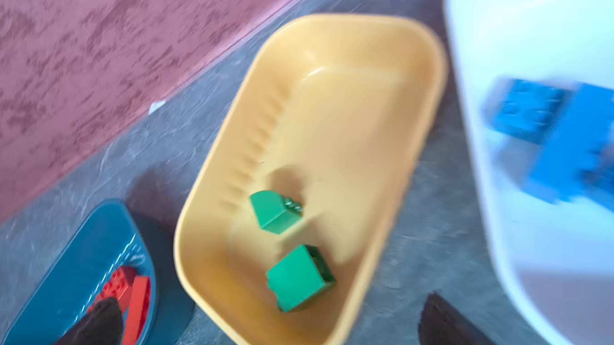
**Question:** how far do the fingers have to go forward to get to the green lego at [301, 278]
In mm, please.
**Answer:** Looking down the gripper's axis, the fingertips are behind the green lego at [301, 278] by 100 mm.

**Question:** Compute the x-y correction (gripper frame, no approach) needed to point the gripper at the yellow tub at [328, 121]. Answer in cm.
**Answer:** To line the gripper up with the yellow tub at [328, 121] in its own frame, it should move 6.3 cm right and 3.2 cm down.

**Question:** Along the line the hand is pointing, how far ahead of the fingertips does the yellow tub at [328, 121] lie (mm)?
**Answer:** The yellow tub at [328, 121] lies ahead of the gripper tips, along the gripper axis, by 214 mm.

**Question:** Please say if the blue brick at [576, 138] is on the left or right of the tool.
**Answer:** To grasp the blue brick at [576, 138], the jaws have to slide right.

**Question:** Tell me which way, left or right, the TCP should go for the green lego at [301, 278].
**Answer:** Relative to the gripper, the green lego at [301, 278] is on the right.

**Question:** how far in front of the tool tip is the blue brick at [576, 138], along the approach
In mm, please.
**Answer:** The along-axis distance from the fingertips to the blue brick at [576, 138] works out to 92 mm.

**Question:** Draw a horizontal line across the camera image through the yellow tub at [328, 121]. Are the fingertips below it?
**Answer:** Yes.

